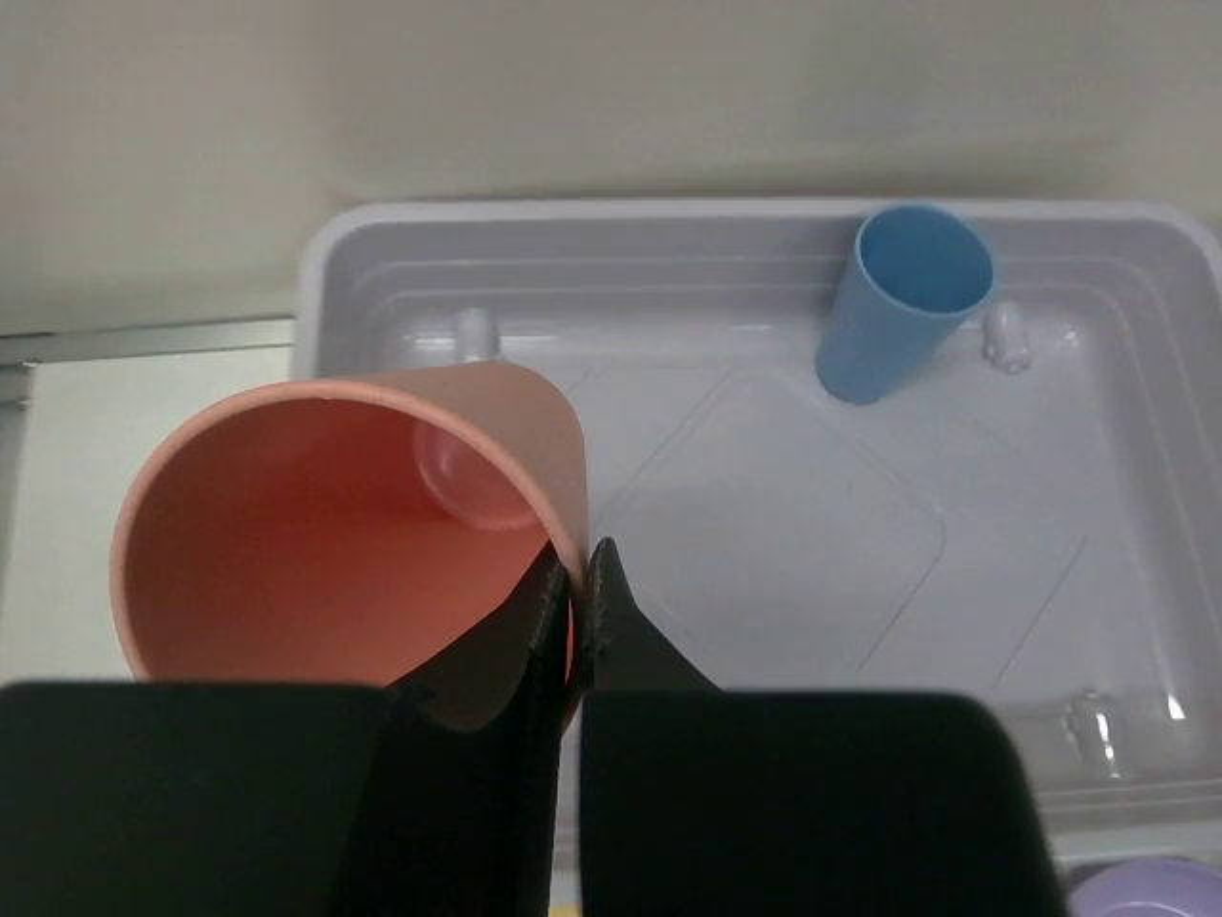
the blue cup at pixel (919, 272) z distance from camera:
494 mm.
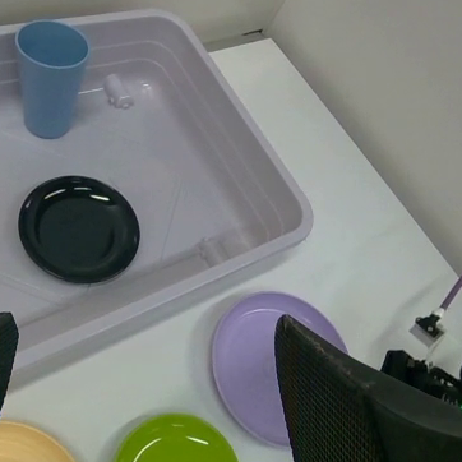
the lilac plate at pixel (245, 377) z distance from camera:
625 mm.
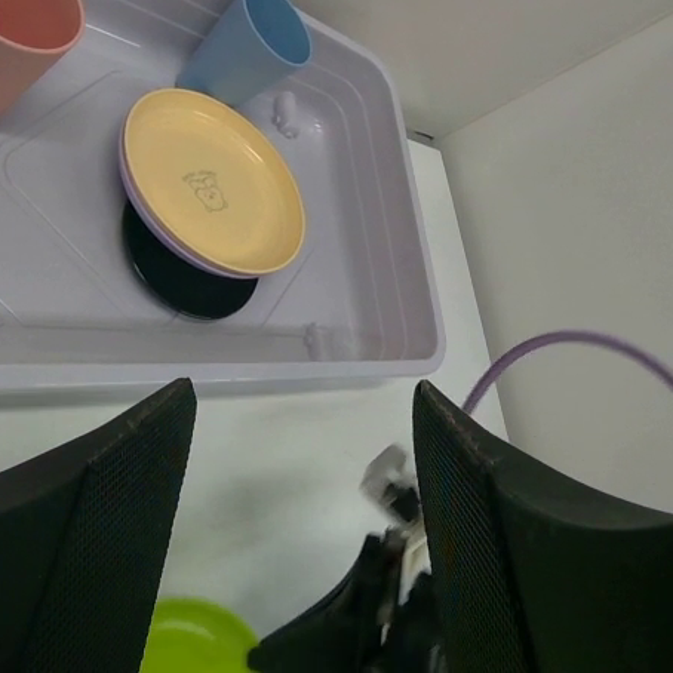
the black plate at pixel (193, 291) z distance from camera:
531 mm.
